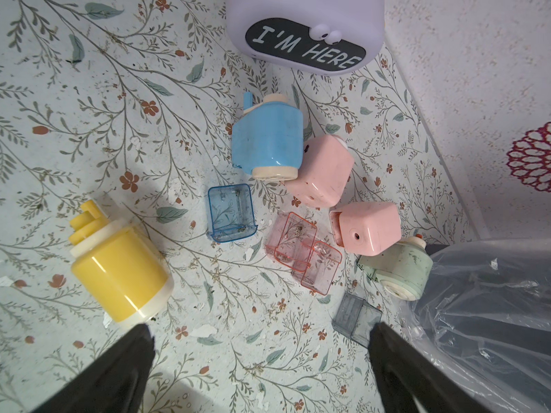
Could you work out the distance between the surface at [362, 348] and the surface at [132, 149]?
about 44.1 cm
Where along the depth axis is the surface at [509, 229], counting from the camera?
about 58.1 cm
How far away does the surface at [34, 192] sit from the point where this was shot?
about 19.6 cm
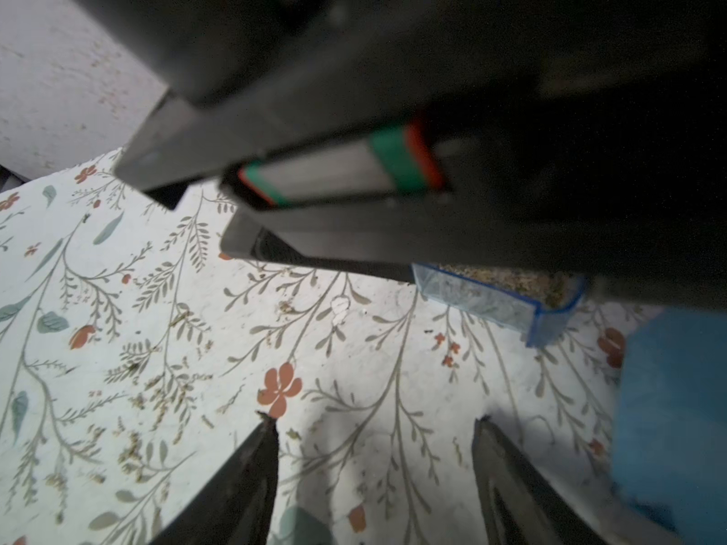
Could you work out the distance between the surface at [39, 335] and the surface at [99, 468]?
about 8.9 cm
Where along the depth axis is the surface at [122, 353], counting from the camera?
about 15.0 cm
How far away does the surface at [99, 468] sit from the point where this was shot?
about 12.4 cm
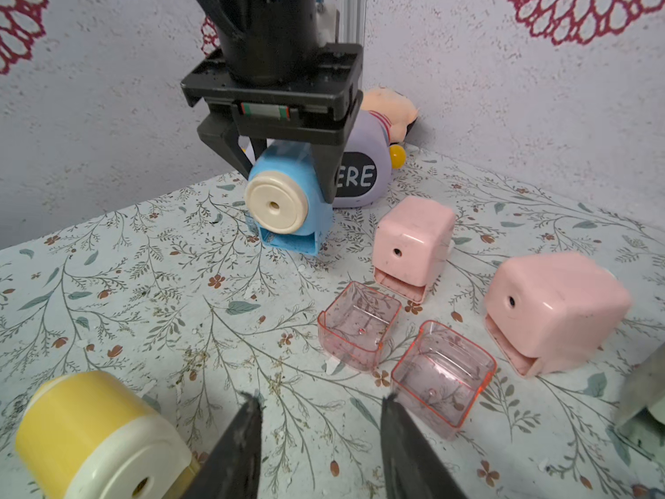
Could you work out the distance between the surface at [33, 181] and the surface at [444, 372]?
about 56.9 cm
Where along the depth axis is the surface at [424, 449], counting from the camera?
about 7.4 cm
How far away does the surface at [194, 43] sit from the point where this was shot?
about 46.9 cm
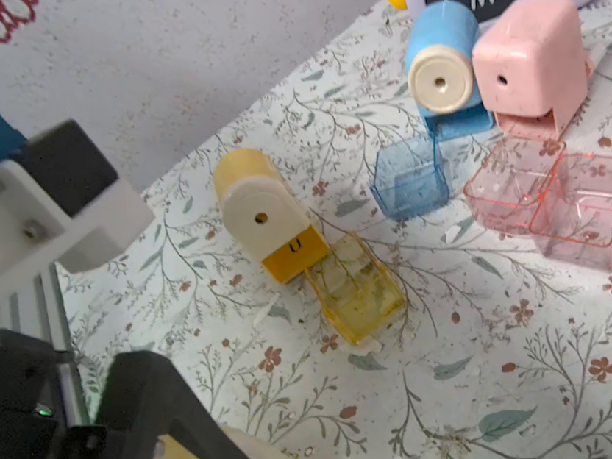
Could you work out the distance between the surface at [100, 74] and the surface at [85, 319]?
about 27.8 cm
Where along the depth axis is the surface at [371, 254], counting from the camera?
about 37.3 cm
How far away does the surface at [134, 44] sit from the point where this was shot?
about 66.1 cm
